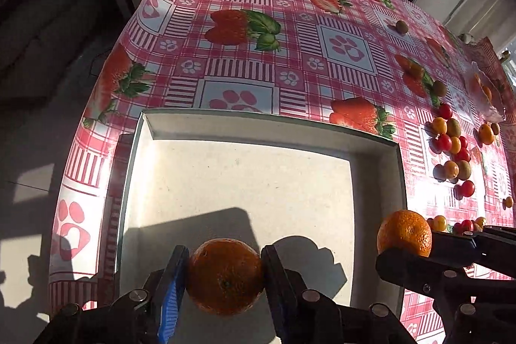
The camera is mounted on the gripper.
- The shallow white tray at x=312, y=189 is the destination. Which way should the tangerine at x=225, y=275 be pushed: left or right?
- Right
- To get to the shallow white tray at x=312, y=189, which way along the depth axis does the tangerine move, closer to the camera or farther from it?
- Farther
- in the picture, is the tangerine down or up relative to the shallow white tray at x=312, y=189?
- Down
- If the gripper fingers can only open to 1.5 cm, is the tangerine narrow enough to fit between them? Return a boolean.
- False
